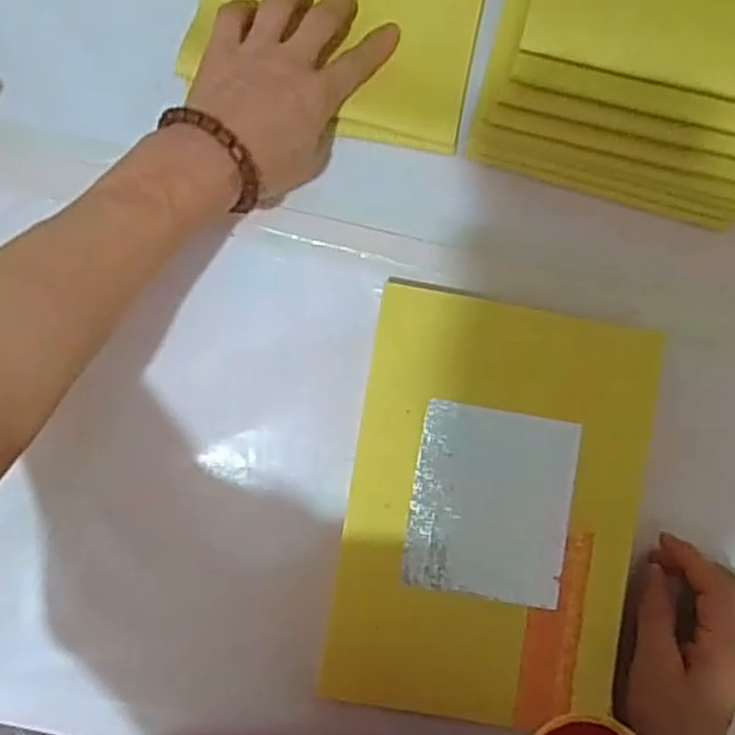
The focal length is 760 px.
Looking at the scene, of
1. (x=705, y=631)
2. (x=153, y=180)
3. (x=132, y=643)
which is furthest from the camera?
(x=132, y=643)

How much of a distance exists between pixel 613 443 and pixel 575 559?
68mm

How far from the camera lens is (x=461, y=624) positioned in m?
0.415

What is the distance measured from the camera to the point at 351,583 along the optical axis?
16.28 inches

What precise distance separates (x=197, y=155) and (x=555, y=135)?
0.623 feet

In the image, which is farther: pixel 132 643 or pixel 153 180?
pixel 132 643

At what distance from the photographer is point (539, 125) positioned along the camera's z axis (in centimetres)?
40.7

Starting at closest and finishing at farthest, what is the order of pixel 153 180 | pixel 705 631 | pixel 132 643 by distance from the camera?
pixel 153 180
pixel 705 631
pixel 132 643

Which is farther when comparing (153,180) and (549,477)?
(549,477)

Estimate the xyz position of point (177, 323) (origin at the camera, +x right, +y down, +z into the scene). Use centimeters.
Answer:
(-11.2, -2.6, 44.9)

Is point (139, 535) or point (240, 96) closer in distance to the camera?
point (240, 96)

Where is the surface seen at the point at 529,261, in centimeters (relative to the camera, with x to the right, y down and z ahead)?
(10.1, -6.6, 47.4)

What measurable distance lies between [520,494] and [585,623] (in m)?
0.079

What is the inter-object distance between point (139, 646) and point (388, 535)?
0.160 meters

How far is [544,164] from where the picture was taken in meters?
0.435

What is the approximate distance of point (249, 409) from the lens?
1.519 ft

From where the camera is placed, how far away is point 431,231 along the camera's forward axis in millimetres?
471

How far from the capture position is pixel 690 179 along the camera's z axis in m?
0.428

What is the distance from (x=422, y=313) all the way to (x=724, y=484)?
0.215 metres

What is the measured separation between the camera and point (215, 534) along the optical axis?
17.95 inches

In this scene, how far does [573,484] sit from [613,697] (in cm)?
11.8

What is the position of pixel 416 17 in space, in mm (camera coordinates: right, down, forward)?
(29, -208, 455)

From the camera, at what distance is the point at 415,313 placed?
42.0cm
